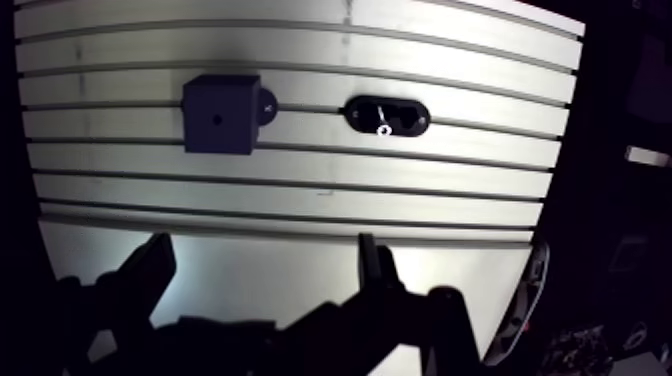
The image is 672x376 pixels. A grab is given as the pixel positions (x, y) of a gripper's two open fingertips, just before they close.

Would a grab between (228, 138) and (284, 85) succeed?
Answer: No

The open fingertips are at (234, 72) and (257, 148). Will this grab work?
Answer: Yes

